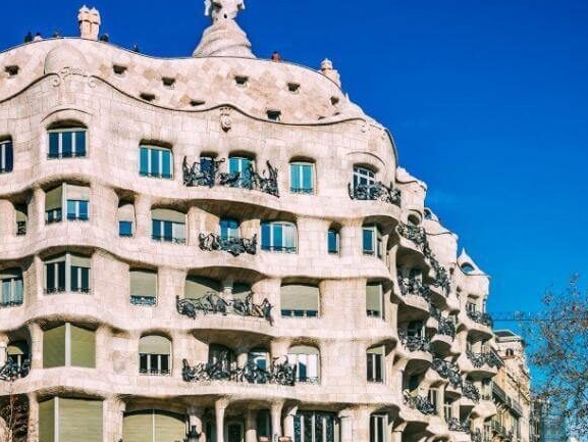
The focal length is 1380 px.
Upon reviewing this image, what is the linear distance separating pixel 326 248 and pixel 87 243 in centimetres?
1229

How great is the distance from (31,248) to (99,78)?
26.6 ft

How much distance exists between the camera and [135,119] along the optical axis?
60705 mm

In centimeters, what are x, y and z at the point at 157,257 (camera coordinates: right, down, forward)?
(-599, 161, 6022)

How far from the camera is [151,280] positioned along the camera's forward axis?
60396 mm

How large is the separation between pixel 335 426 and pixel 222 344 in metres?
6.49

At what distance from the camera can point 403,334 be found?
71.0m

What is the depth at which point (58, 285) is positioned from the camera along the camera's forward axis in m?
57.1

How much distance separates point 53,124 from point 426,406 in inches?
1046

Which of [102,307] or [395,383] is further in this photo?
[395,383]

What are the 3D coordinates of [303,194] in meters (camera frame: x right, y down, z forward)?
(0.42, -1.23, 63.84)

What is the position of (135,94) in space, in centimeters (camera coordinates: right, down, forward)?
(-750, -596, 6479)

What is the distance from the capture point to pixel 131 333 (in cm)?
5880

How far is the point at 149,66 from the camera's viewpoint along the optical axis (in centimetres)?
6606

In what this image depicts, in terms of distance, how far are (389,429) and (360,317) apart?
6.24 metres

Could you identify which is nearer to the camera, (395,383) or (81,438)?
(81,438)

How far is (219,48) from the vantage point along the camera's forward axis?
2810 inches

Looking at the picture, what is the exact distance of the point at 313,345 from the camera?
208 feet

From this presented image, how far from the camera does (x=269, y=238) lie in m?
63.6

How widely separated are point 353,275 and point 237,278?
17.5ft
